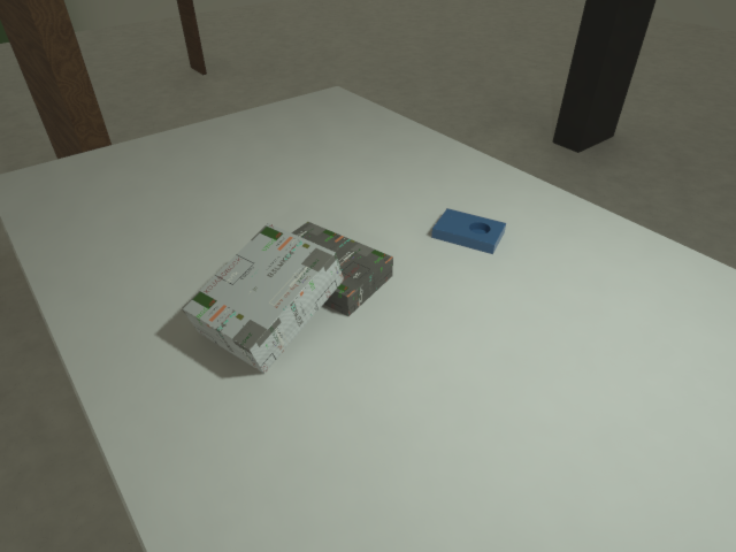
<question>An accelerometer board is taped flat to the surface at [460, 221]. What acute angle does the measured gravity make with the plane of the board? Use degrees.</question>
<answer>90</answer>
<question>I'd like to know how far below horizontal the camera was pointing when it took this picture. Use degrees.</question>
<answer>39</answer>
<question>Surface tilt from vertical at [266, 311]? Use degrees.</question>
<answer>76</answer>
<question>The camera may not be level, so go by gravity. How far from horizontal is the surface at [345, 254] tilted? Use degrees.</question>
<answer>0</answer>
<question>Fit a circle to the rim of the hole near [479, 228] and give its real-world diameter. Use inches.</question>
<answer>1</answer>
